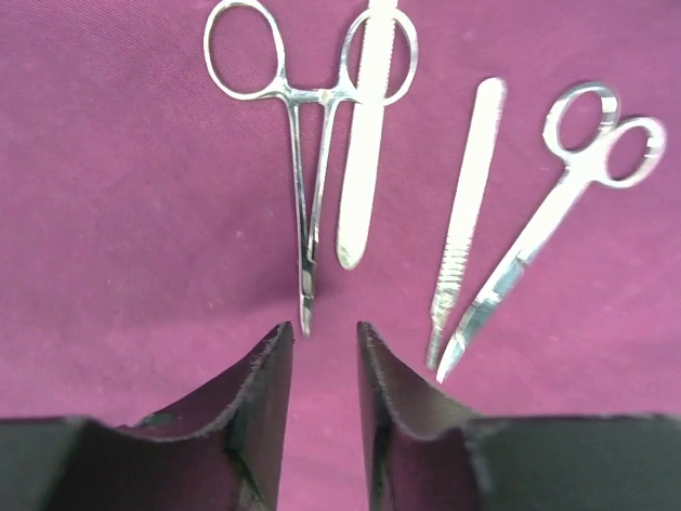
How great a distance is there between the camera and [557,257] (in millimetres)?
180

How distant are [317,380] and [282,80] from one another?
12.6cm

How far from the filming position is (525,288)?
185mm

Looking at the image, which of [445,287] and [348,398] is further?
[348,398]

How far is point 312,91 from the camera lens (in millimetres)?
136

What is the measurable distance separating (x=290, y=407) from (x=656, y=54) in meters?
0.202

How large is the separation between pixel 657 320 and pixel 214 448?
9.14 inches

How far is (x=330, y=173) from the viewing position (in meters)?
0.149

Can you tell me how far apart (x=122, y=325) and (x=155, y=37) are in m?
0.103

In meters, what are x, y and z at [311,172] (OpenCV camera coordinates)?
(-0.010, -0.029, 0.148)

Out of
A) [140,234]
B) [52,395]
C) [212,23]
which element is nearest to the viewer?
[212,23]

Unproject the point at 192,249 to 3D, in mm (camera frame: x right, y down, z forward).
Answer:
(-54, -2, 154)

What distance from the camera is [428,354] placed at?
0.634 ft

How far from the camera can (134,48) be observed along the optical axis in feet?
0.405

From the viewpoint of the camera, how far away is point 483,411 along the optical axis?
216mm

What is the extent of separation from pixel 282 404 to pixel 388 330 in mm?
75

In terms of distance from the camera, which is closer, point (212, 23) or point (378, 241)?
point (212, 23)

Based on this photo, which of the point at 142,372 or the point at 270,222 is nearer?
the point at 270,222

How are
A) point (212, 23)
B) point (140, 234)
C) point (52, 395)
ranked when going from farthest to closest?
1. point (52, 395)
2. point (140, 234)
3. point (212, 23)

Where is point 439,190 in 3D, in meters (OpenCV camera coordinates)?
(0.037, -0.025, 0.158)

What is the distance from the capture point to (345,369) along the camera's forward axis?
190mm

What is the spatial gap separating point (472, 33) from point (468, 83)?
0.015 m

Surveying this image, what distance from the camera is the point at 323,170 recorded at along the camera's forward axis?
148mm
